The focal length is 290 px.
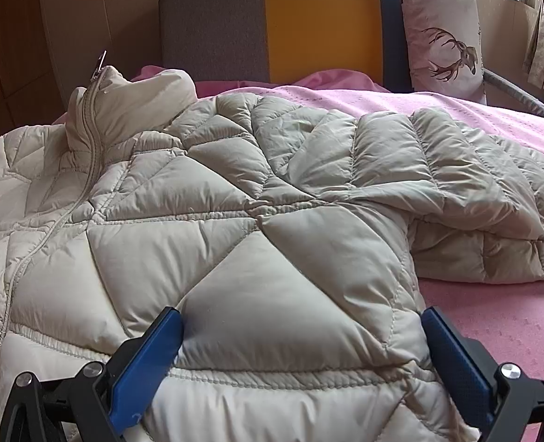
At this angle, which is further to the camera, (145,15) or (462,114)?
(145,15)

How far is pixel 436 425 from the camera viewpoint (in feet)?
0.224

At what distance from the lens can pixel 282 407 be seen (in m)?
0.083

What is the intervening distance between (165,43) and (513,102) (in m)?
1.254

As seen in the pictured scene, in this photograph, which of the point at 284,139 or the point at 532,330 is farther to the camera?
the point at 284,139

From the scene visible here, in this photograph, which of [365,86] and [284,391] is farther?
[365,86]

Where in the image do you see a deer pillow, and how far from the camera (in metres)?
(440, 40), 0.675 metres

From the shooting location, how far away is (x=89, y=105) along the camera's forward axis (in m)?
0.214

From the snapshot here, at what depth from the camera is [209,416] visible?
0.268 ft

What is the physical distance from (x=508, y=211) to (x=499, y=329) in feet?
0.217

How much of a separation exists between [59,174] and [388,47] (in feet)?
3.230

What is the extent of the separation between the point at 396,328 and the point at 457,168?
0.104 metres

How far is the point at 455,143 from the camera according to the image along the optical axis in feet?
0.499

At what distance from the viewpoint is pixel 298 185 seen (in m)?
0.156

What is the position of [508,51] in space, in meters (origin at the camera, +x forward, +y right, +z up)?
(0.946, 1.232, 0.942)

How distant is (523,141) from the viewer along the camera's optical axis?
10.15 inches

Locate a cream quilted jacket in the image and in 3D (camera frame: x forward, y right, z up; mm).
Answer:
(253, 255), at (125, -8, -15)

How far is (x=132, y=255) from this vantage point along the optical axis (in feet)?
0.437

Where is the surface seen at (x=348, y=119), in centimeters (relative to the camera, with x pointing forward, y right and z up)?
(19.8, 5.5, 7.5)
